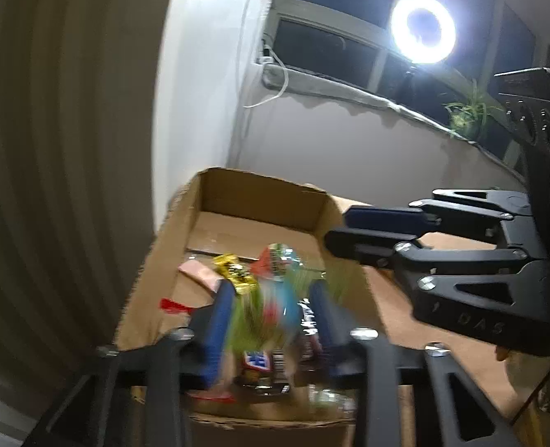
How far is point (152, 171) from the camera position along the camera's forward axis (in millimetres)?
148

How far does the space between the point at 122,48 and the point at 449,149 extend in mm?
1063

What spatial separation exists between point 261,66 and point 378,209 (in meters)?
0.68

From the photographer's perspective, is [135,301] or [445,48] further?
[445,48]

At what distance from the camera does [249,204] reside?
317 mm

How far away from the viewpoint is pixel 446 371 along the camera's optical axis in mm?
54

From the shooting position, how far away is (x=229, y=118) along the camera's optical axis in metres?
0.58

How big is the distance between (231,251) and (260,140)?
60.0 centimetres

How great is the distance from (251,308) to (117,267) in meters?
0.17

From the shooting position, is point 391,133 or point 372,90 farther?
point 372,90

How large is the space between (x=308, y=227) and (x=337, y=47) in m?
1.42

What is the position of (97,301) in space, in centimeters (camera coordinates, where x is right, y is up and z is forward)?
(-21.3, -9.4, 24.1)

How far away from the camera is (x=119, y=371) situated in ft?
0.19

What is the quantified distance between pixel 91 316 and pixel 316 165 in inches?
30.35

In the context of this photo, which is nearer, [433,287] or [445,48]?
[433,287]

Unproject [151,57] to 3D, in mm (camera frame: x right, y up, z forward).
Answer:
(-67, 91, 105)

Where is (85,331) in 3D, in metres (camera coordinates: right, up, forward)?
(-0.264, -0.152, 0.257)

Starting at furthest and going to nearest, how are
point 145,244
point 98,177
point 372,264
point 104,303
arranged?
point 104,303, point 145,244, point 98,177, point 372,264

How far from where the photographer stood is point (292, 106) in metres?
0.73

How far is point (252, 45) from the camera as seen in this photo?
60.1cm

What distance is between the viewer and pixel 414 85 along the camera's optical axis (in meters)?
0.74

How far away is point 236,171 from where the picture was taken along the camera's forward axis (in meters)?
0.30

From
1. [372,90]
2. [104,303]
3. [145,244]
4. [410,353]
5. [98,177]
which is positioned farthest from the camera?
[372,90]
